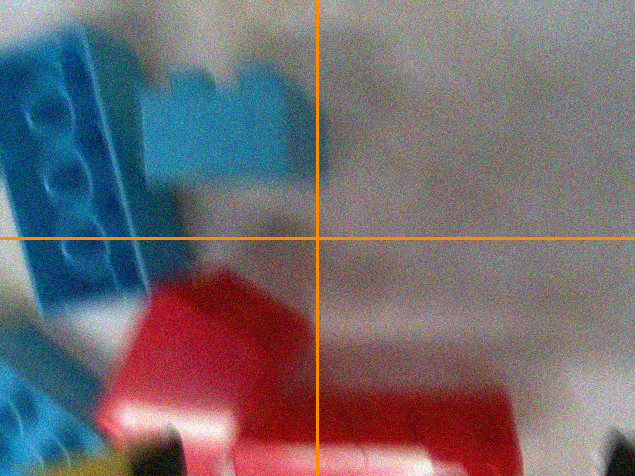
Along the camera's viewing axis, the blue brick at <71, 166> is 5.0 inches out.
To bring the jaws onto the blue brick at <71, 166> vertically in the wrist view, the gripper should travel 1.5 inches up.
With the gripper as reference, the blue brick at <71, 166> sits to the left.
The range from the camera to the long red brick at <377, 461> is 4.6 inches.
